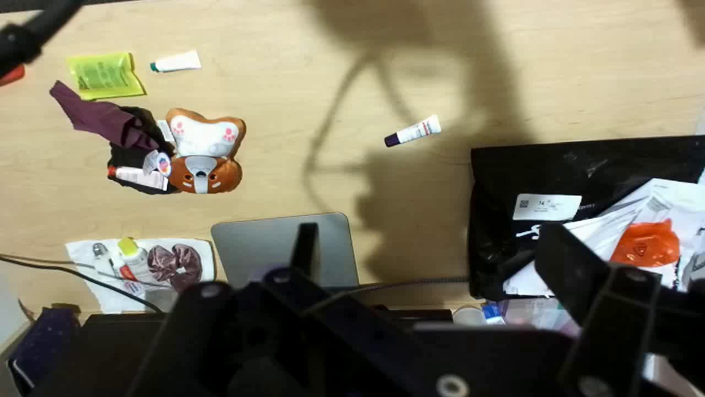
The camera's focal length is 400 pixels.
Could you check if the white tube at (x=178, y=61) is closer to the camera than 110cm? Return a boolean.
true
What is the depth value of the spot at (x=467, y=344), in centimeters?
The spot at (x=467, y=344) sits about 9.2cm away.
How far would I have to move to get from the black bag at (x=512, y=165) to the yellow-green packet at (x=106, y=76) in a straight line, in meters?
I get 0.603m.
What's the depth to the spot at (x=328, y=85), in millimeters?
It's roughly 585mm from the lens.
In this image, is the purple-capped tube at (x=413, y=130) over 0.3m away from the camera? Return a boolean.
true
